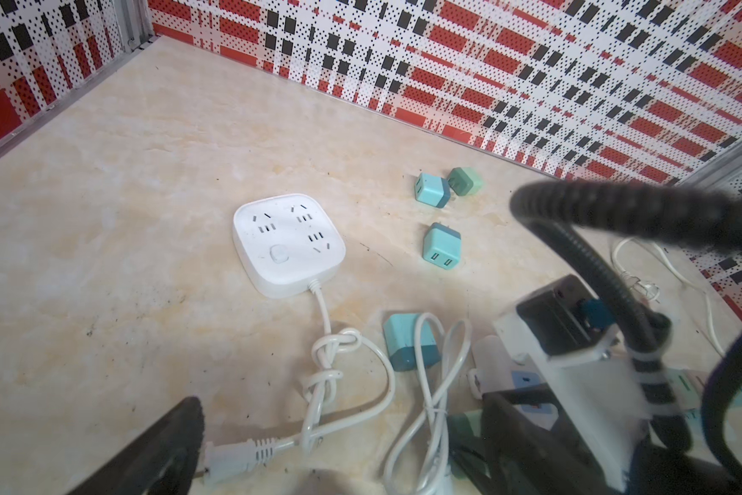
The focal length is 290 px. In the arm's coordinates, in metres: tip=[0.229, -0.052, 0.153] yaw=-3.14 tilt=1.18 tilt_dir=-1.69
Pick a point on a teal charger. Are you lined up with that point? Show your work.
Teal charger: pixel (399, 327)
Where the gripper would land if it went straight down: (281, 465)
Error right in the image ~ 0.094 m
Error up in the image ~ 0.098 m
Image right, in the arm's axes = (cos(yaw), sin(yaw)) = (cos(-3.14), sin(-3.14)) = (-1.000, -0.002)
Image up, in the arm's axes = (-sin(yaw), cos(yaw)) = (0.002, -1.000)
Move = error right * image right + error up * image up = 0.094 * (-1.000, -0.002) + 0.098 * (0.002, -1.000) = (-0.094, -0.098) m
Target = tip + move = (0.229, -0.052) + (-0.094, -0.098) = (0.135, -0.150) m
Length of the move = sqrt((-0.094)**2 + (-0.098)**2) = 0.136 m
Lined up (within 0.02 m)? 0.136 >= 0.02, so no
